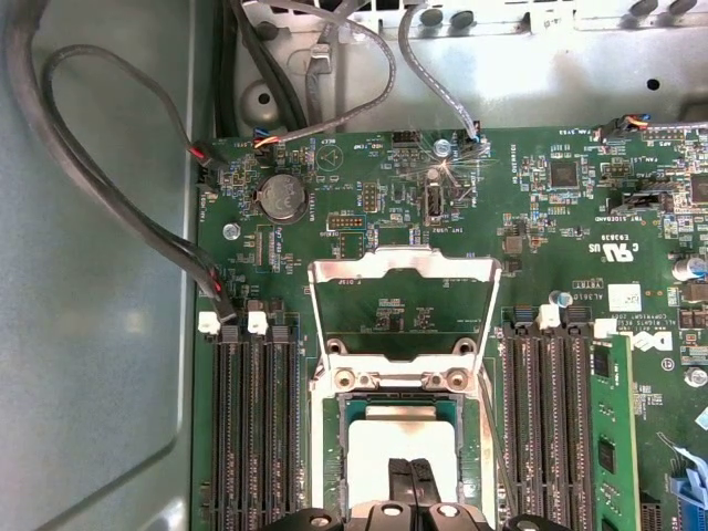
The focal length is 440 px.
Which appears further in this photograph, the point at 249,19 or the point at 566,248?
the point at 249,19

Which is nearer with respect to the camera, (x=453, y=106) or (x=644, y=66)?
(x=453, y=106)

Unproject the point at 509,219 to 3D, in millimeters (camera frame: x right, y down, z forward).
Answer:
(67, -22, 189)

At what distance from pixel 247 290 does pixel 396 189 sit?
0.079 metres

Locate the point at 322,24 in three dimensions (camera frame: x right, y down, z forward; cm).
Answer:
(-1.6, -12.1, 21.6)

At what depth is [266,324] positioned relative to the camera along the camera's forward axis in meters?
0.178

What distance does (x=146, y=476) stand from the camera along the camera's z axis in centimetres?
15.8

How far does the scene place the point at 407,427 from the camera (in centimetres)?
17.6

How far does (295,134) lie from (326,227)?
4.1 cm

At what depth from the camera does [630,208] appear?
17.8 centimetres

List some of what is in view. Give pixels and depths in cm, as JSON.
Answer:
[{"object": "cpu cover", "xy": [398, 262], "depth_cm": 13.8}, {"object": "lever", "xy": [495, 444], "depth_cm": 17.9}]

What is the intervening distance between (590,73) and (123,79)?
200mm

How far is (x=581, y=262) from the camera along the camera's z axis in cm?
18.5

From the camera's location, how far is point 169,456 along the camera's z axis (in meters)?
0.175

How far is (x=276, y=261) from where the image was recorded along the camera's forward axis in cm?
19.5

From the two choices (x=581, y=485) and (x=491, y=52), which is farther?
(x=491, y=52)

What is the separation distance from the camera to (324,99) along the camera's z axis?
0.218m

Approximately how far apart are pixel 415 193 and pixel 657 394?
0.427 feet
